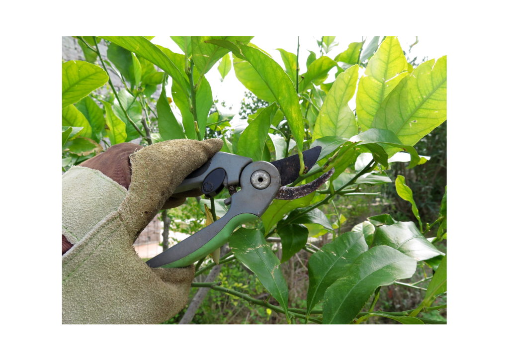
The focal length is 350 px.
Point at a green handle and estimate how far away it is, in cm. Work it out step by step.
Location: (213, 240)
Edge pixels: (163, 267), (253, 214)
Apparent size = √((253 − 163)² + (267 − 214)²) = 104 px
Physical size ≈ 10.5 cm
Distance from the camera = focal length × physical size / apparent size = 350 × 10.5 / 104 = 35.3 cm
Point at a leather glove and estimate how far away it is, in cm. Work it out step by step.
Location: (115, 229)
Edge pixels: (99, 322), (147, 146)
Apparent size = √((147 − 99)² + (322 − 146)²) = 182 px
Physical size ≈ 16.8 cm
Distance from the camera = focal length × physical size / apparent size = 350 × 16.8 / 182 = 32.3 cm
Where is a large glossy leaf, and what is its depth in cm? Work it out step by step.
Location: (279, 90)
Edge pixels: (251, 46), (301, 152)
Apparent size = √((301 − 251)² + (152 − 46)²) = 117 px
Physical size ≈ 10.1 cm
Distance from the camera = focal length × physical size / apparent size = 350 × 10.1 / 117 = 30.2 cm
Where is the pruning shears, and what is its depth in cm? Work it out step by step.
Location: (239, 201)
Edge pixels: (146, 262), (319, 146)
Apparent size = √((319 − 146)² + (262 − 146)²) = 208 px
Physical size ≈ 21.2 cm
Distance from the camera = focal length × physical size / apparent size = 350 × 21.2 / 208 = 35.7 cm
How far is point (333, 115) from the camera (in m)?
0.372
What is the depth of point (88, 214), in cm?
31.1
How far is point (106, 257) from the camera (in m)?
0.307
